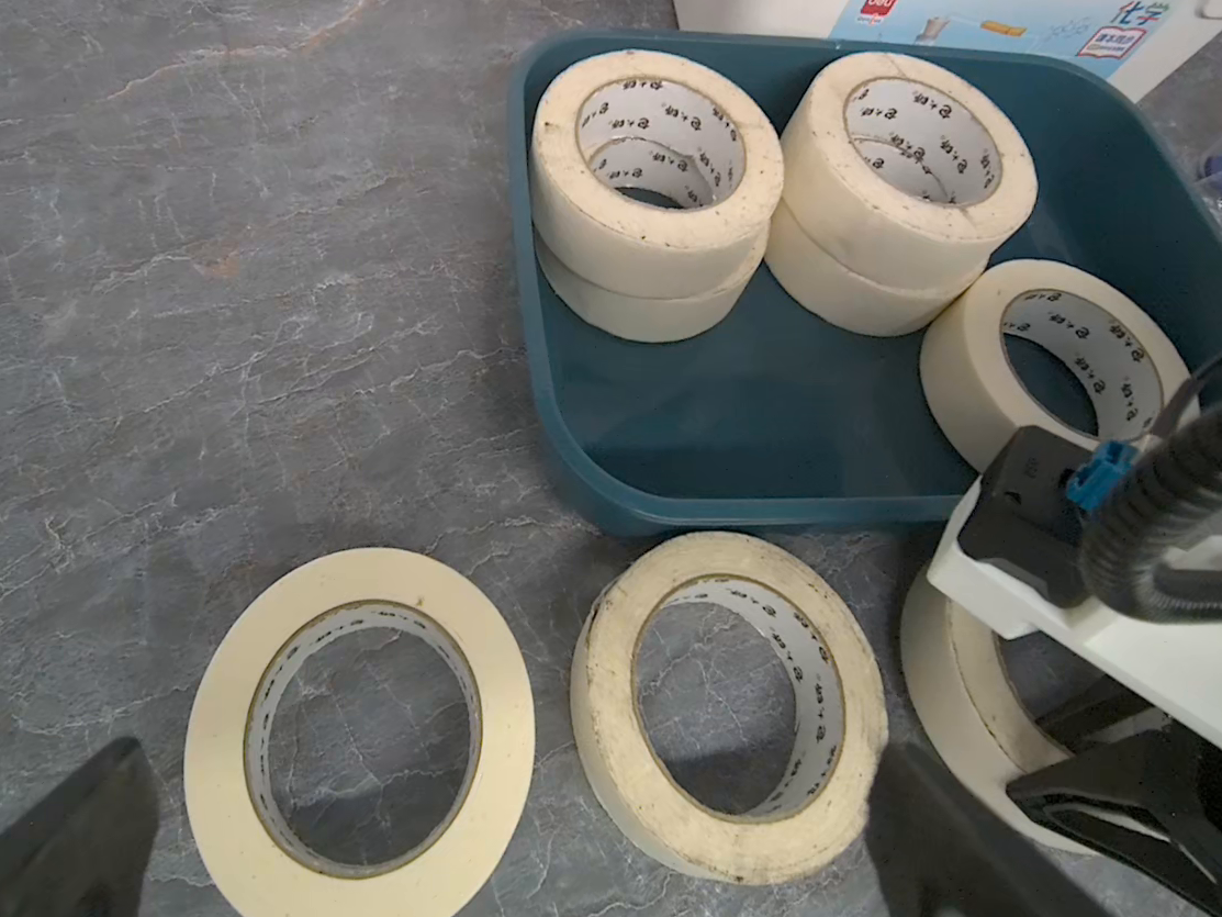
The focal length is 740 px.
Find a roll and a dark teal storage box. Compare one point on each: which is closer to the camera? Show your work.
Roll: at (327, 906), depth ≈ 22.5 cm
Dark teal storage box: at (760, 425), depth ≈ 35.9 cm
Depths: 22.5 < 35.9
Answer: roll
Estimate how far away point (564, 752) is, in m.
0.285
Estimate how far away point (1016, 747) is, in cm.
26.7
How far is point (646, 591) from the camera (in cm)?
28.2
